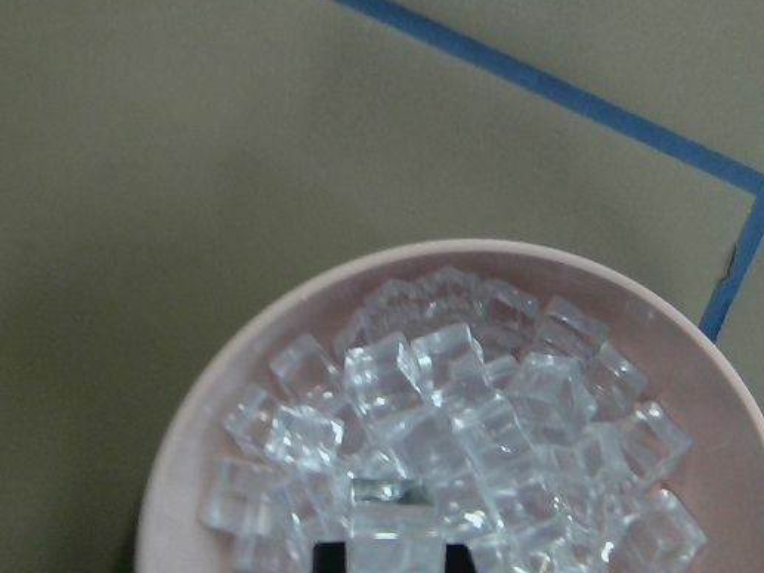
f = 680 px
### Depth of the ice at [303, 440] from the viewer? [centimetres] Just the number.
24.0

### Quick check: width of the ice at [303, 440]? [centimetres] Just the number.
2.5

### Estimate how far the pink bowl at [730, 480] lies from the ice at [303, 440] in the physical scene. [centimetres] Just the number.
14.4

